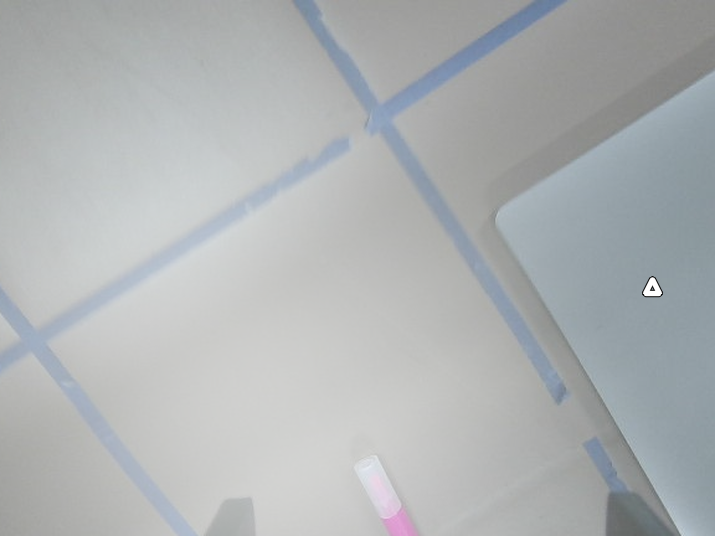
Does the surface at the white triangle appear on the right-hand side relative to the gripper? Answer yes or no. yes
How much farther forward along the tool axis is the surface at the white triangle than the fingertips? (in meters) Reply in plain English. 0.167 m ahead.
